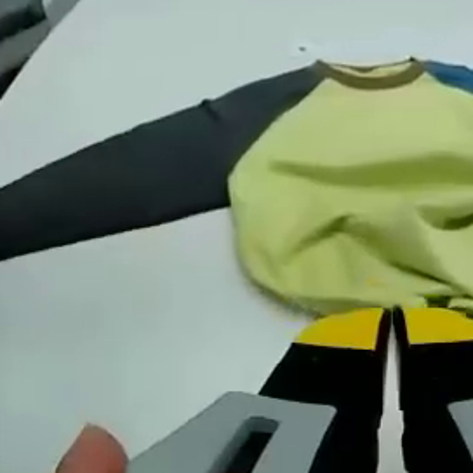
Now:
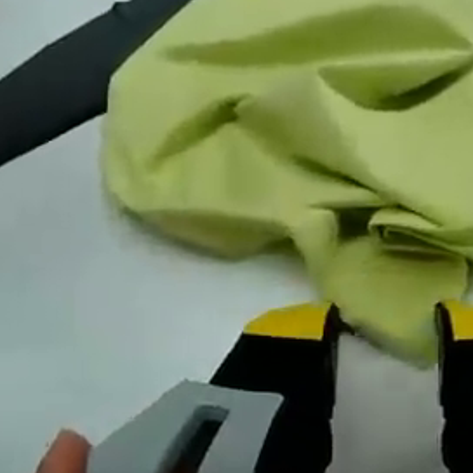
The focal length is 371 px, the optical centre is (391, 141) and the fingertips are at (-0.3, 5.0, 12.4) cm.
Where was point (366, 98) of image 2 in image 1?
[437, 221]
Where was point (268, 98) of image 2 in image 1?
[369, 218]
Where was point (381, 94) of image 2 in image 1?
[447, 219]
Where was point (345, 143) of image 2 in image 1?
[429, 254]
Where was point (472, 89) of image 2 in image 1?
out of view
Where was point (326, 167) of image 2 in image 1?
[417, 270]
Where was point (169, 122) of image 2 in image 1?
[296, 231]
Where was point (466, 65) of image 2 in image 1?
out of view
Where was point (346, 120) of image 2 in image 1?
[428, 238]
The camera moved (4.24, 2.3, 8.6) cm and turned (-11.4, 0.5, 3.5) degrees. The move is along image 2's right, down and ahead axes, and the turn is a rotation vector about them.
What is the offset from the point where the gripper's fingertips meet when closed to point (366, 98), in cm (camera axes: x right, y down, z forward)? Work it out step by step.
In image 1: (437, 221)
Lens distortion: small
Without the rotation = (437, 221) rotated by (11.4, -0.5, -3.5) degrees = (435, 143)
Shift in x = 435 - 366 = 69 px
Pixels from centre = 435 - 391 = 44 px
Depth = (focal length × move right - pixels from centre × move ahead) / shift = (371 × 4.24 - 44 × 8.6) / 69 = (1573.04 - 378.4) / 69 = 1194.64 / 69 = 17.3 cm
Right of the camera = (x - centre x) × depth / focal length = (366 - 391) × 17.3 / 371 = -1.2 cm
Down from the camera = (y - centre y) × depth / focal length = (98 - 141) × 17.3 / 371 = -2.0 cm
Offset = (right, down, depth) - fingertips = (-1.2, -2.0, 17.3) - (-0.3, 5.0, 12.4) = (-0.9, -7.0, 4.9) cm
Between the fingers? no
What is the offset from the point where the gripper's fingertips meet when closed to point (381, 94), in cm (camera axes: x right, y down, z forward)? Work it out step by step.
In image 1: (447, 219)
Lens distortion: small
Without the rotation = (447, 219) rotated by (11.4, -0.5, -3.5) degrees = (445, 141)
Shift in x = 445 - 381 = 64 px
Pixels from centre = 445 - 391 = 54 px
Depth = (focal length × move right - pixels from centre × move ahead) / shift = (371 × 4.24 - 54 × 8.6) / 64 = (1573.04 - 464.4) / 64 = 1108.64 / 64 = 17.3 cm
Right of the camera = (x - centre x) × depth / focal length = (381 - 391) × 17.3 / 371 = -0.5 cm
Down from the camera = (y - centre y) × depth / focal length = (94 - 141) × 17.3 / 371 = -2.2 cm
Offset = (right, down, depth) - fingertips = (-0.5, -2.2, 17.3) - (-0.3, 5.0, 12.4) = (-0.2, -7.2, 4.9) cm
Between the fingers? no
